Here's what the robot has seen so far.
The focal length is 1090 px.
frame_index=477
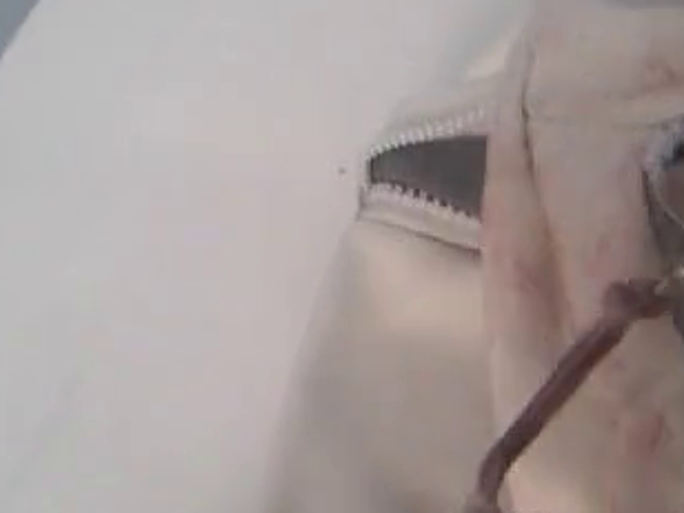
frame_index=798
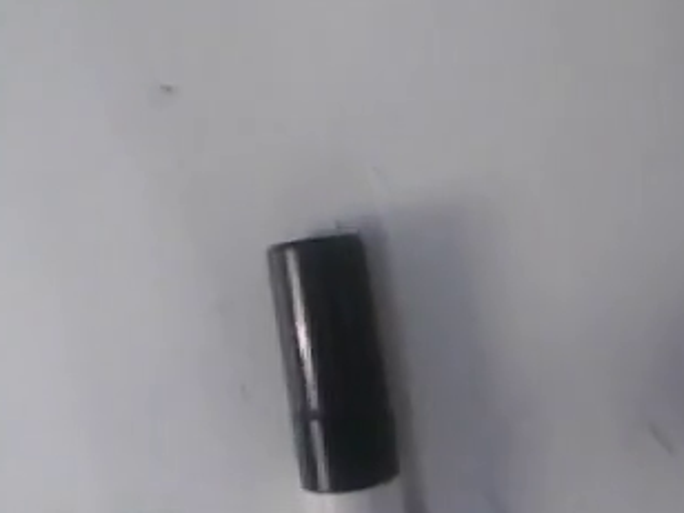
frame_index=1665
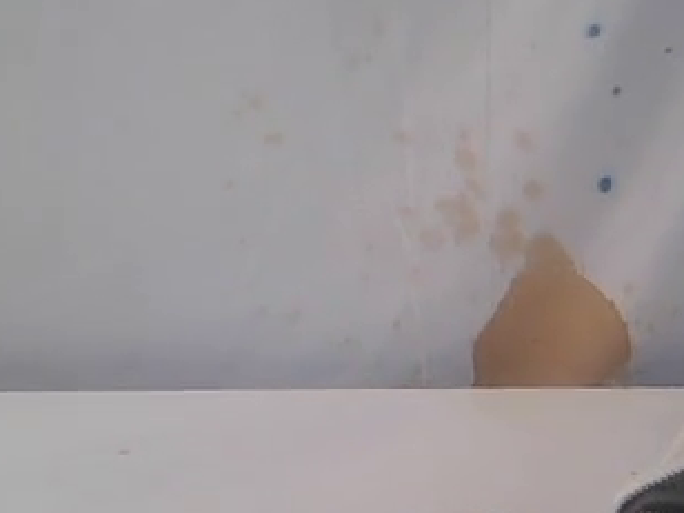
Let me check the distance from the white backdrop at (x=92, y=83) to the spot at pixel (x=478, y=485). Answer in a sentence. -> distance from the white backdrop at (x=92, y=83) to the spot at pixel (x=478, y=485) is roughly 38.9 cm
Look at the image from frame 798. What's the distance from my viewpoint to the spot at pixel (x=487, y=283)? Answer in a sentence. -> The spot at pixel (x=487, y=283) sits 16.1 cm from the camera.
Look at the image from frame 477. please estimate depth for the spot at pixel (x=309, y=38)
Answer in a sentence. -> The range from the camera to the spot at pixel (x=309, y=38) is 38.5 cm.
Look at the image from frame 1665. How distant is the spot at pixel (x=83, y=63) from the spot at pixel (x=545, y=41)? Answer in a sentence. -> In the real scene, the spot at pixel (x=545, y=41) and the spot at pixel (x=83, y=63) are separated by 31.7 cm, point to point.
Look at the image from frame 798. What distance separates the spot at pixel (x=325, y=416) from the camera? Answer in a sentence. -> From where the picture was taken, the spot at pixel (x=325, y=416) is about 15.1 cm away.
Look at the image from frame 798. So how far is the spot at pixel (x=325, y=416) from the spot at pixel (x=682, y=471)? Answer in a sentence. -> The segment joining the spot at pixel (x=325, y=416) and the spot at pixel (x=682, y=471) has a length of 5.7 cm.
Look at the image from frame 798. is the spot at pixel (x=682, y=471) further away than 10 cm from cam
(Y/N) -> Y.
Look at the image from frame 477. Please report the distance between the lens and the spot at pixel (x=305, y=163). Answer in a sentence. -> The distance between the camera and the spot at pixel (x=305, y=163) comes out to 35.6 cm.
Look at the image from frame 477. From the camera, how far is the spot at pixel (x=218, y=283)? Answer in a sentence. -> The estimated depth of the spot at pixel (x=218, y=283) from the camera is 33.8 cm.
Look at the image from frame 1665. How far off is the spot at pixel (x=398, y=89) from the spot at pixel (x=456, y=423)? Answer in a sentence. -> Taking depth into account, the spot at pixel (x=456, y=423) and the spot at pixel (x=398, y=89) are 23.1 cm apart.
